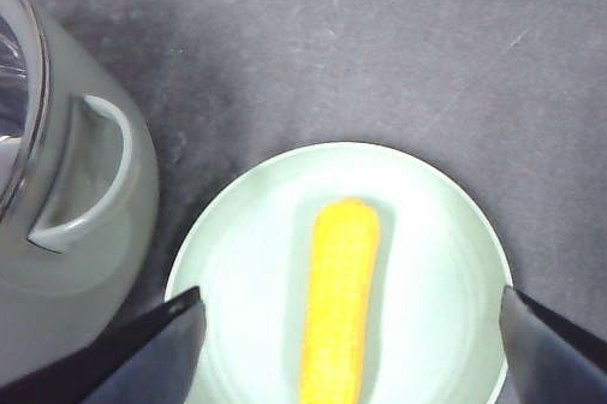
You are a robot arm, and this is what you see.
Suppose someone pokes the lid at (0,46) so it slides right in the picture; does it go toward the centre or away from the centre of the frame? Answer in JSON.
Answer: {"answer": "toward the centre"}
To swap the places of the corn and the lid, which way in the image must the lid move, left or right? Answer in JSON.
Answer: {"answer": "right"}
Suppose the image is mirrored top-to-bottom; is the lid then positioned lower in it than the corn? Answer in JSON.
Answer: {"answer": "yes"}
